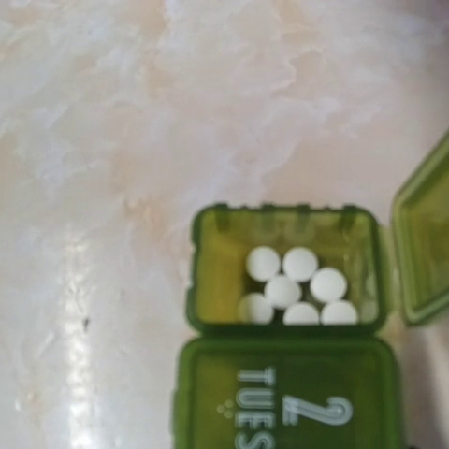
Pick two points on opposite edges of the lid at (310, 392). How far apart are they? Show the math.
Actual span ≈ 4.0 cm
Edges: (175, 392), (399, 392)
Apparent span = 399 − 175 = 224 px
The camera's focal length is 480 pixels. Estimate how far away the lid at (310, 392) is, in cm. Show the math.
Depth = focal length × actual span / apparent span = 480 × 4.0 / 224 = 8.6 cm
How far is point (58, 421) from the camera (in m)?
0.105
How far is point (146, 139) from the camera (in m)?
0.142
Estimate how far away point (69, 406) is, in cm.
10.7
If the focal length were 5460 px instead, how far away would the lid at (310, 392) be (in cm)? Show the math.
Depth = focal length × actual span / apparent span = 5460 × 4.0 / 224 = 97.5 cm
